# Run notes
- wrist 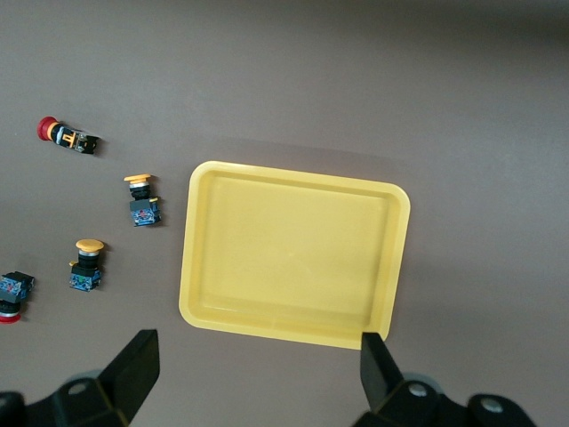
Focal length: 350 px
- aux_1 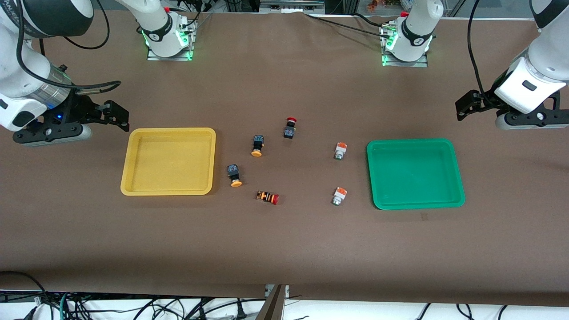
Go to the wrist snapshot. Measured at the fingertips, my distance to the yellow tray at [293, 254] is 39.1 centimeters.
